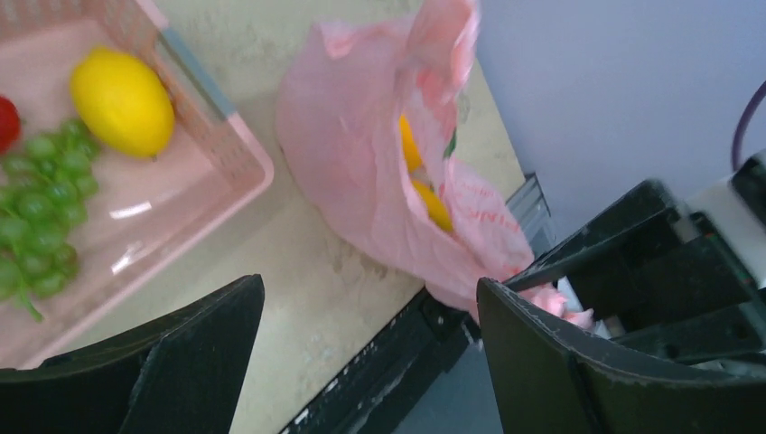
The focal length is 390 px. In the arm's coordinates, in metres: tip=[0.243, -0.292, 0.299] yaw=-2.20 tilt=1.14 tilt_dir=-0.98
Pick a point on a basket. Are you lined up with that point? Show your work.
Basket: at (163, 201)
Going straight down, the gripper lands at: (194, 286)
Gap right in the picture ≈ -0.034 m
Gap up in the picture ≈ 0.077 m
Picture right, in the arm's axes = (cos(yaw), sin(yaw)) = (cos(-2.20), sin(-2.20)) = (-0.589, -0.808)
Picture up, in the arm's axes = (-sin(yaw), cos(yaw)) = (0.808, -0.589)
Move = gap right · picture right + gap up · picture up = -0.034 · (-0.589, -0.808) + 0.077 · (0.808, -0.589) = (0.082, -0.018) m
Target = tip + move = (0.243, -0.292) + (0.082, -0.018) = (0.325, -0.310) m
Distance to move = √(0.082² + (-0.018)²) = 0.084 m
Lined up (within 0.02 m)? 0.084 ≥ 0.02, so no
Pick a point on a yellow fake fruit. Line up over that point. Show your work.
Yellow fake fruit: at (120, 99)
Going straight down, the gripper lands at: (194, 286)
Gap right in the picture ≈ -0.079 m
Gap up in the picture ≈ 0.139 m
Picture right, in the arm's axes = (cos(yaw), sin(yaw)) = (cos(-2.20), sin(-2.20)) = (-0.589, -0.808)
Picture up, in the arm's axes = (-sin(yaw), cos(yaw)) = (0.808, -0.589)
Move = gap right · picture right + gap up · picture up = -0.079 · (-0.589, -0.808) + 0.139 · (0.808, -0.589) = (0.159, -0.018) m
Target = tip + move = (0.243, -0.292) + (0.159, -0.018) = (0.402, -0.310) m
Distance to move = √(0.159² + (-0.018)²) = 0.160 m
Lined up before the move (within 0.02 m)? 0.160 ≥ 0.02, so no
